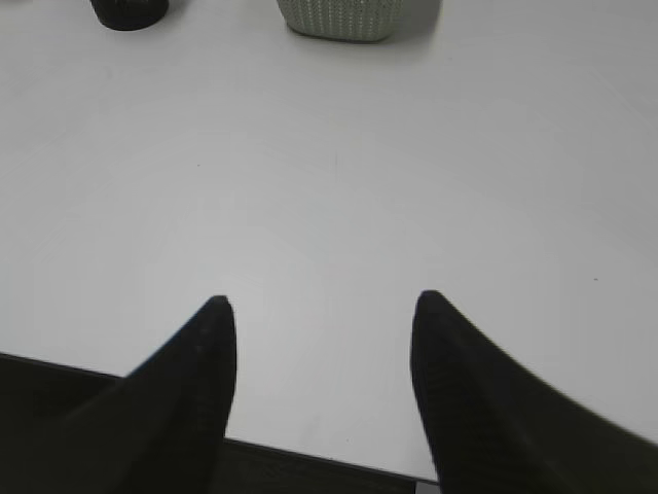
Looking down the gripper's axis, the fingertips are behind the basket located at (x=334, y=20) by 43 cm.
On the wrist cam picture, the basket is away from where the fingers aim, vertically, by 5 cm up.
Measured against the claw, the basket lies right.
